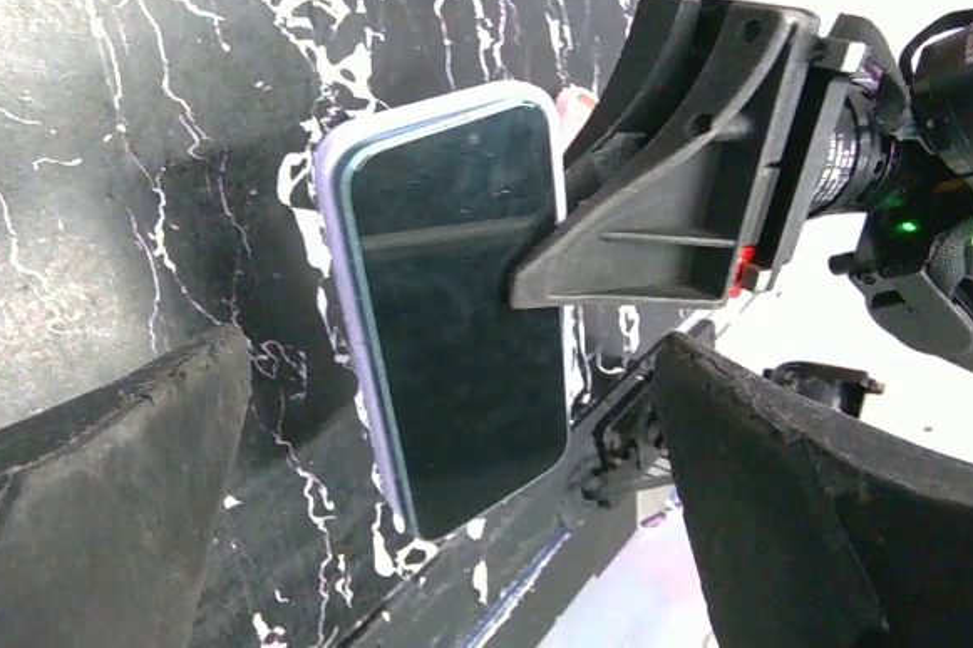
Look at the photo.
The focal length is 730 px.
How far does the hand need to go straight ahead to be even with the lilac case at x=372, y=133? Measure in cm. 6.4 centimeters
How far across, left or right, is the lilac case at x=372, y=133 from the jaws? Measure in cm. 2.1 centimeters left
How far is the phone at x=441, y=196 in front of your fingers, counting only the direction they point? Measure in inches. 2.4 inches
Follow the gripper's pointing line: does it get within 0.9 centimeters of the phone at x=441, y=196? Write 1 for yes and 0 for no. 0
